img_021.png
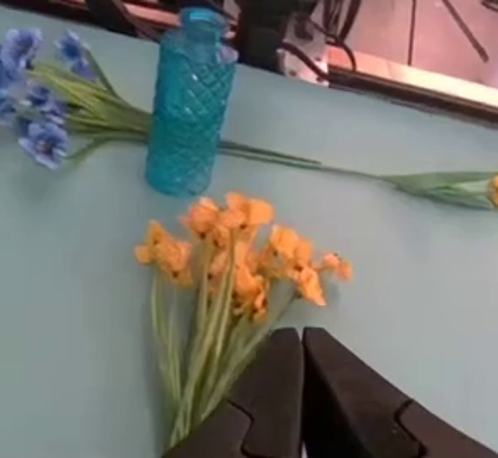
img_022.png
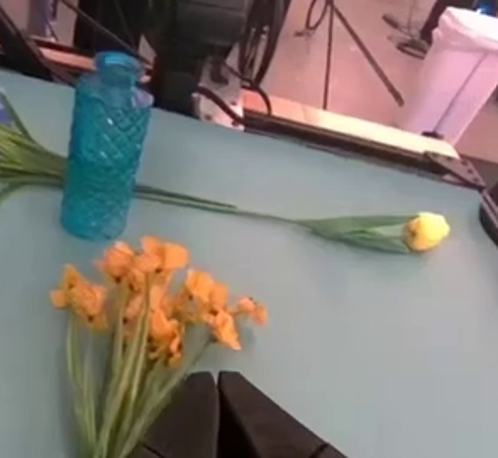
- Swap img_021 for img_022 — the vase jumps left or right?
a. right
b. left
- b
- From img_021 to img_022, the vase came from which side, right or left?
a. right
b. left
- a
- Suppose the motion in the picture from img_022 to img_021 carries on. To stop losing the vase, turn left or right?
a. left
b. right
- b
